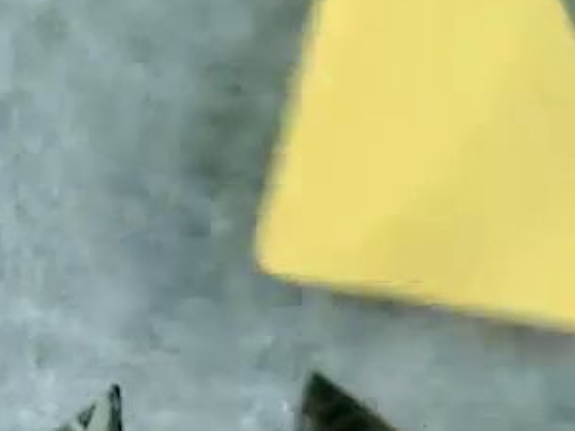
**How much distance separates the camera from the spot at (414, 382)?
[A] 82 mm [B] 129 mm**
B

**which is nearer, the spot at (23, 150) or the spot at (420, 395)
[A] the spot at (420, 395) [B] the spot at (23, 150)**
B

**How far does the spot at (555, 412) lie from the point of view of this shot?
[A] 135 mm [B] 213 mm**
A

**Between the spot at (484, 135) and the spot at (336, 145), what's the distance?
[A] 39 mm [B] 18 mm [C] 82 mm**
B

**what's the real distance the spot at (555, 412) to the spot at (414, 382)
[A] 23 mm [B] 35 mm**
A

